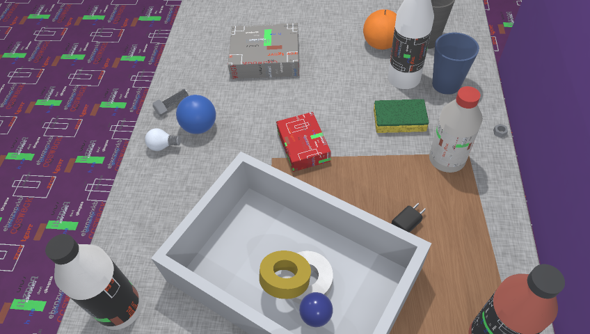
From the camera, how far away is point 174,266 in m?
0.616

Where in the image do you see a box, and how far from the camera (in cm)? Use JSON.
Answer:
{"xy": [264, 51], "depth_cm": 90.5}

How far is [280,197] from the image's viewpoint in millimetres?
728

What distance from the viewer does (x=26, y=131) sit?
179.9 cm

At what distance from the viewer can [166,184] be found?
0.782 metres

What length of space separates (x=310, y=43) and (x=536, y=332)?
662 millimetres

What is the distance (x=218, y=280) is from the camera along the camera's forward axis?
2.223 ft

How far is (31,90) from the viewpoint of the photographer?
192.5 cm

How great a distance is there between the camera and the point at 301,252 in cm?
67.5

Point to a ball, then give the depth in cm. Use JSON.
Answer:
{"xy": [316, 309], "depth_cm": 59.5}

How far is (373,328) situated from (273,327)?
144 mm

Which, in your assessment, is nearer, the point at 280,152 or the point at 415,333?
the point at 415,333

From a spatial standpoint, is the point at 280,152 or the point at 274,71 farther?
the point at 274,71

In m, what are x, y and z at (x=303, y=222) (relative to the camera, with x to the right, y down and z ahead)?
(0.013, 0.083, 0.725)

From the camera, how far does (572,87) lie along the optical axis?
1.249 metres

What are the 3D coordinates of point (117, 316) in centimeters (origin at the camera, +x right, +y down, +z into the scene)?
(-22.7, 19.2, 61.8)

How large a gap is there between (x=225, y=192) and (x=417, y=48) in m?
0.397

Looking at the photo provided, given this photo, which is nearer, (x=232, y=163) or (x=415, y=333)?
(x=415, y=333)

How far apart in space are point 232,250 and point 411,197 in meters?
0.284

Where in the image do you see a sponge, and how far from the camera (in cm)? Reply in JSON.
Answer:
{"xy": [401, 115], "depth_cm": 81.1}
